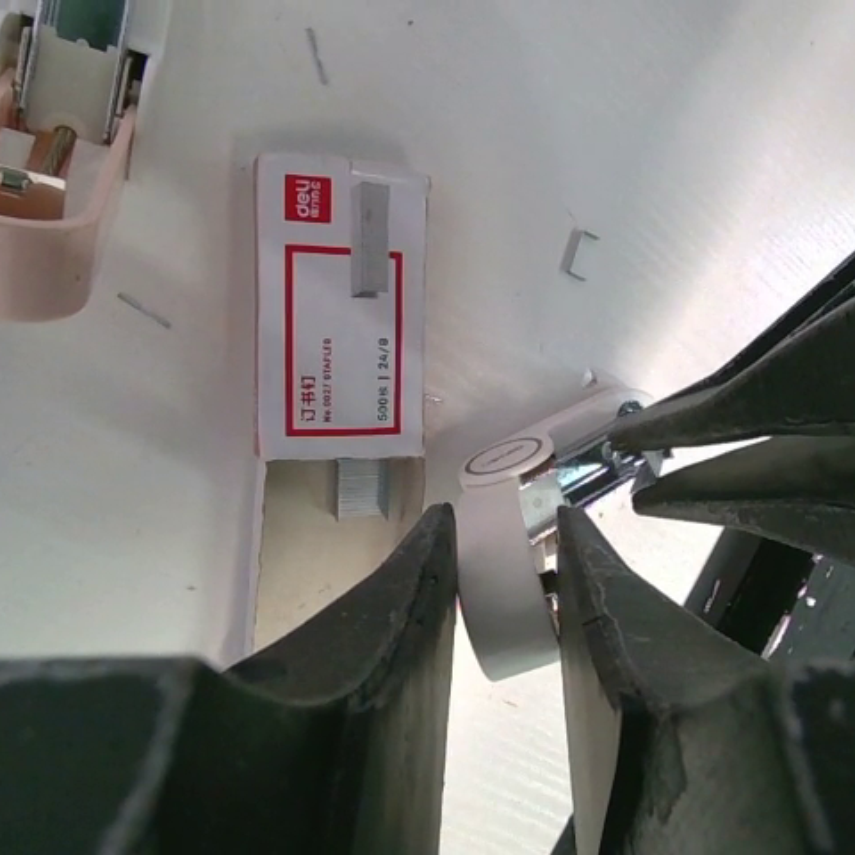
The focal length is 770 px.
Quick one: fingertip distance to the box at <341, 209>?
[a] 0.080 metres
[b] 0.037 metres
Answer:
a
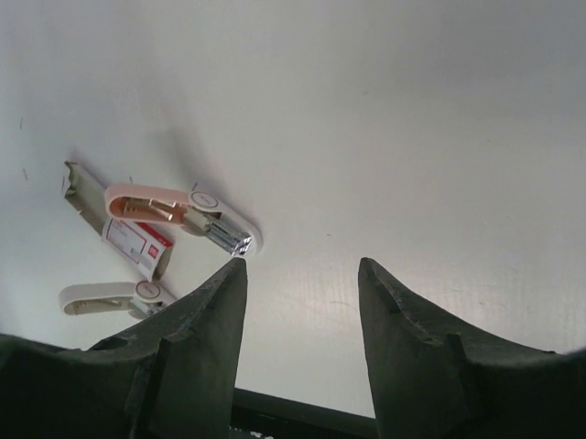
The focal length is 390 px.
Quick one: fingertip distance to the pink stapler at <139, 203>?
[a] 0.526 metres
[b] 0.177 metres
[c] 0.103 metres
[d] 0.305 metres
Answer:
b
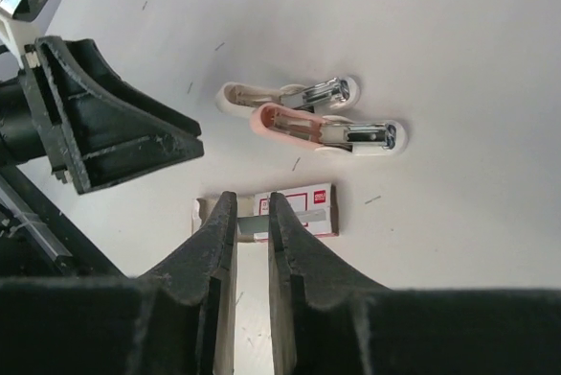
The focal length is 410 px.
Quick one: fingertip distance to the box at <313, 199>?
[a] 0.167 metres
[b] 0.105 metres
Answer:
a
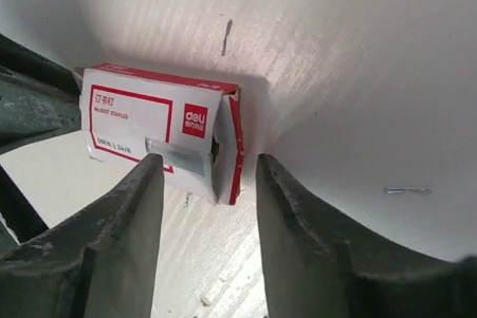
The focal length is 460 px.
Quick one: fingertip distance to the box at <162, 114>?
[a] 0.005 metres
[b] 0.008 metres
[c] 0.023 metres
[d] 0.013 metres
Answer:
c
